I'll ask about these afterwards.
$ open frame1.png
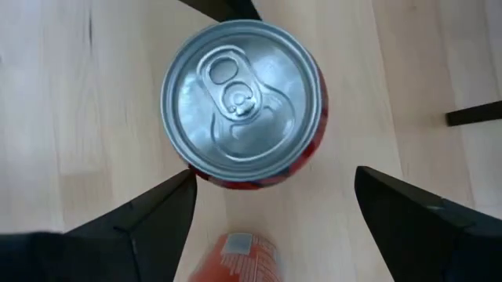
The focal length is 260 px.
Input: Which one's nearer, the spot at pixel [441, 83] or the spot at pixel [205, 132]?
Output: the spot at pixel [205, 132]
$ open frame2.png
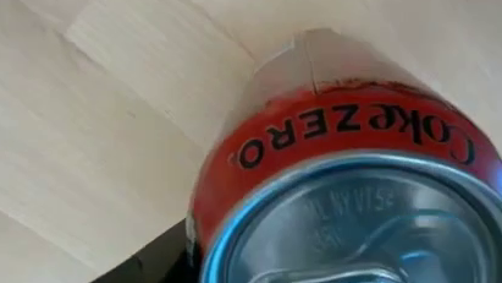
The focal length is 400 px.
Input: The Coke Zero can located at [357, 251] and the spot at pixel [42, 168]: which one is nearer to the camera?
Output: the Coke Zero can located at [357, 251]
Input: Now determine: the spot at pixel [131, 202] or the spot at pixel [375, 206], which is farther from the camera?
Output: the spot at pixel [131, 202]
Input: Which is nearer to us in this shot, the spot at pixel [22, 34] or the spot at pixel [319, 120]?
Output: the spot at pixel [319, 120]
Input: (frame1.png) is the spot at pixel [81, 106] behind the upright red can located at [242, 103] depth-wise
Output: yes
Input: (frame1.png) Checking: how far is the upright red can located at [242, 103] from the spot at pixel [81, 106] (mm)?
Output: 199 mm
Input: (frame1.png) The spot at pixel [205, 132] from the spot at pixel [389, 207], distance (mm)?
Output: 66 mm
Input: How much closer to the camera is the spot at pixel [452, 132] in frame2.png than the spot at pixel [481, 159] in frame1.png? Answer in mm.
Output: 129 mm
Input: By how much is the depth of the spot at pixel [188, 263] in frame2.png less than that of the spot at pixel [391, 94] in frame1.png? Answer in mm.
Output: 125 mm
